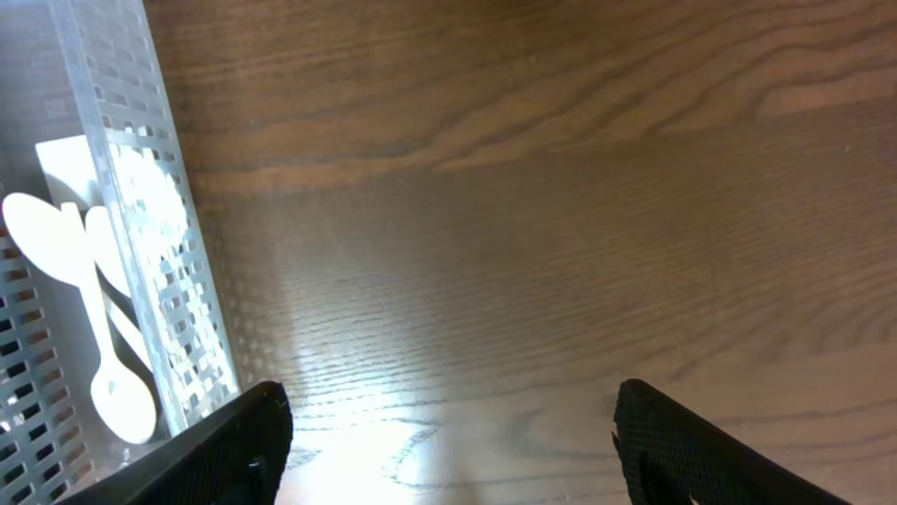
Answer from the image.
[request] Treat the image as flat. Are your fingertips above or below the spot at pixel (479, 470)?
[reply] In the image, the fingertips are above the spot at pixel (479, 470).
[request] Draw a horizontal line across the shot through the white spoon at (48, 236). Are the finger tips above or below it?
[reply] The finger tips appear below the white spoon at (48, 236) in the shot.
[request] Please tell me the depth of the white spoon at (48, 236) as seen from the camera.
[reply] The white spoon at (48, 236) sits about 274 mm away.
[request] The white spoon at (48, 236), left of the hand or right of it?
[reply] Left, judging by the image.
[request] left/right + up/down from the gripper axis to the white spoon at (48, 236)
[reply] The sideways and vertical offset from the gripper's axis to the white spoon at (48, 236) is 242 mm to the left and 35 mm down.
